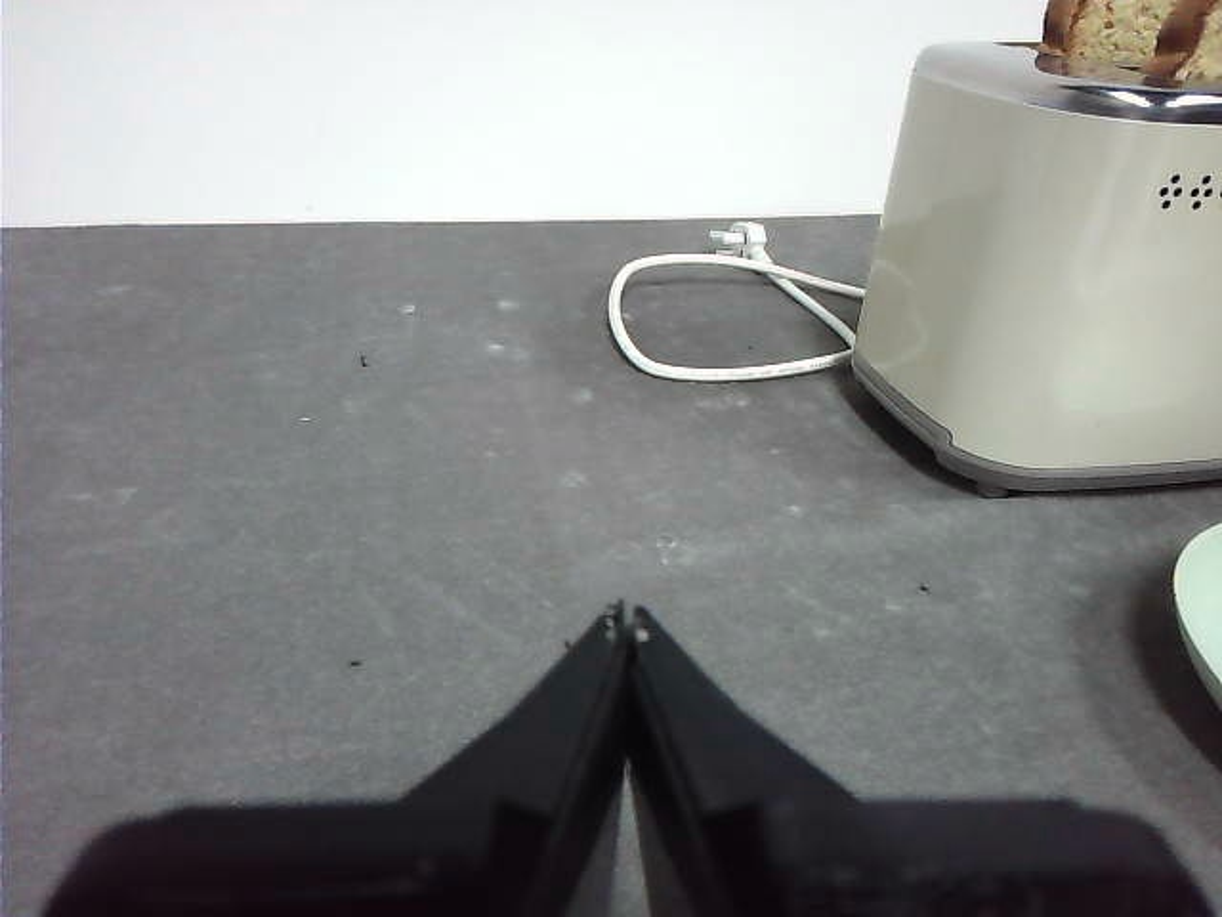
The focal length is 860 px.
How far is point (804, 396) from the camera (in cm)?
49.4
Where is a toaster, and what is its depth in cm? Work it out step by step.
Location: (1041, 325)
Edge pixels: (1037, 48), (1037, 490)
Apparent size = 490 - 48 = 442 px
Physical size ~ 19.7 cm
Depth = focal length * physical size / apparent size = 860 * 19.7 / 442 = 38.3 cm
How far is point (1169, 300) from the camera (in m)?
0.35
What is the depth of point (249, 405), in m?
0.45
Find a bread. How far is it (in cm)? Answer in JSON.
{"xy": [1190, 39], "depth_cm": 33.0}
